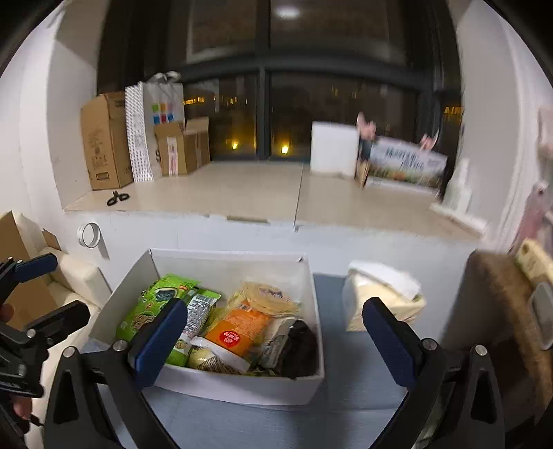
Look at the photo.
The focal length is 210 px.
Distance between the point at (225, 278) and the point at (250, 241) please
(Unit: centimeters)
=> It's about 11.2 cm.
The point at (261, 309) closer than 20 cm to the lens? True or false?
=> false
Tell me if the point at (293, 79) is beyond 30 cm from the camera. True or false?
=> true
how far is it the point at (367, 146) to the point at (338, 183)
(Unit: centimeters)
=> approx 15.9 cm
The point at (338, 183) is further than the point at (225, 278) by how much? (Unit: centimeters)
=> It's 27.4 cm deeper.
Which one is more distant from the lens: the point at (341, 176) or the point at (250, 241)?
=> The farther one is the point at (341, 176).
